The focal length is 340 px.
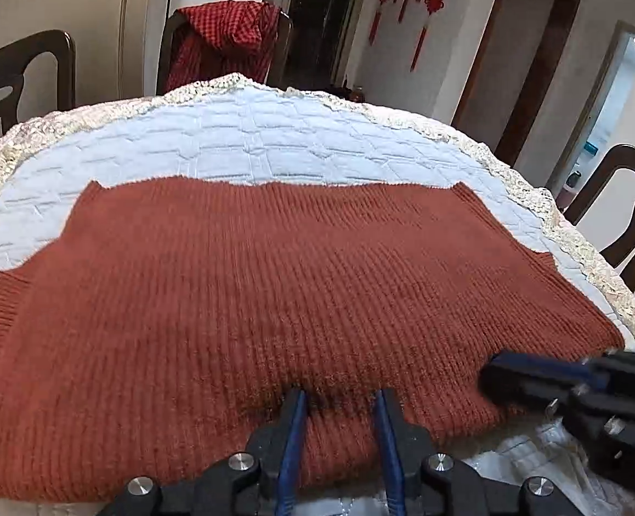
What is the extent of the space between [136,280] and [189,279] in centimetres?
2.6

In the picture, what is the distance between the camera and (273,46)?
834 mm

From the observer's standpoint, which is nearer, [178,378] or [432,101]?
[178,378]

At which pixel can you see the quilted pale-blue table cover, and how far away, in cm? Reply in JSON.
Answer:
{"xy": [244, 130], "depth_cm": 34.1}

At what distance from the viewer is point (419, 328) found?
14.3 centimetres

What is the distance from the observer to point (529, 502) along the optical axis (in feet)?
0.16

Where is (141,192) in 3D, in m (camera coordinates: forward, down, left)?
(0.198, -0.046, 0.115)

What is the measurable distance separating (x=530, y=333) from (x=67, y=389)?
21.9 centimetres

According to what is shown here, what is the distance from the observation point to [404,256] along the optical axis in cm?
18.8

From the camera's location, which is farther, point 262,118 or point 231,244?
point 262,118

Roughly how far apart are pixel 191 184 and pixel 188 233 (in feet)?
0.19

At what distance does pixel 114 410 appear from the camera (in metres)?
0.09

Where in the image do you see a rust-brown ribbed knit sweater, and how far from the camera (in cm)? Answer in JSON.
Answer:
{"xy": [255, 289], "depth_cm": 14.8}

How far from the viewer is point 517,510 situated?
5.2cm

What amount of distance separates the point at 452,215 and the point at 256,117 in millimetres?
259

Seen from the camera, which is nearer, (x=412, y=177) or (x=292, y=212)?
(x=292, y=212)

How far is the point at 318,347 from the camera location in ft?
0.42

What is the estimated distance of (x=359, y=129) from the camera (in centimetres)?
40.5

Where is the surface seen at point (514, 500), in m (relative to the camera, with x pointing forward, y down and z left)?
(0.056, 0.057, -0.048)
